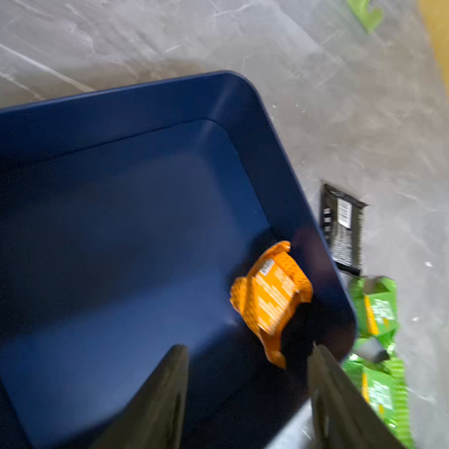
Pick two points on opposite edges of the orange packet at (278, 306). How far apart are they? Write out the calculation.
Physical size ≈ 5.7 cm
Edges: (248, 326), (311, 285)
Size in pixels = sqrt((311 - 248)^2 + (326 - 285)^2) = 75 px
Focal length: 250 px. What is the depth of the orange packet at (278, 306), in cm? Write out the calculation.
Depth = focal length * physical size / size in pixels = 250 * 5.7 / 75 = 19.0 cm
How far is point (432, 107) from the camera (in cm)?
37.9
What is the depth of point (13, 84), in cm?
15.8
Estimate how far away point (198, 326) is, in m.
0.18
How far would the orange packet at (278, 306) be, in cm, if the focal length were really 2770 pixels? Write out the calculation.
Depth = focal length * physical size / size in pixels = 2770 * 5.7 / 75 = 210.5 cm
